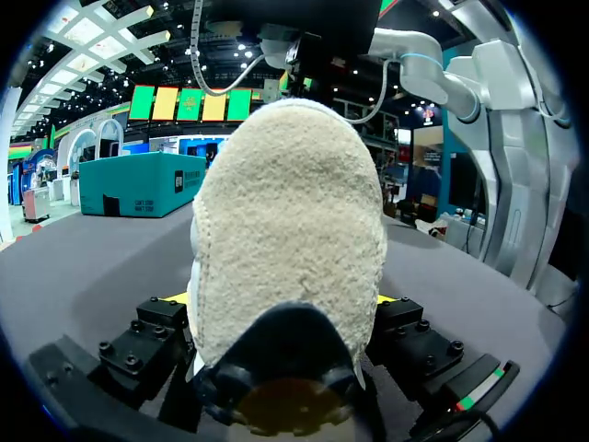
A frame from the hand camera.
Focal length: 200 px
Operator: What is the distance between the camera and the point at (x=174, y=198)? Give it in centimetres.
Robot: about 41.6 centimetres
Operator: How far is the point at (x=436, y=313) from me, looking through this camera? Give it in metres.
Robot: about 0.125 metres
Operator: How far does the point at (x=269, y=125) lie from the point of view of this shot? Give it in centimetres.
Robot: about 6.2 centimetres
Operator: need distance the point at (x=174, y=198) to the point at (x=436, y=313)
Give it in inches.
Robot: about 20.7 inches
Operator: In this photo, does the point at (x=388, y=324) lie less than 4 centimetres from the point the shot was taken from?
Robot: no
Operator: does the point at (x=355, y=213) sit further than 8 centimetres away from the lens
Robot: no
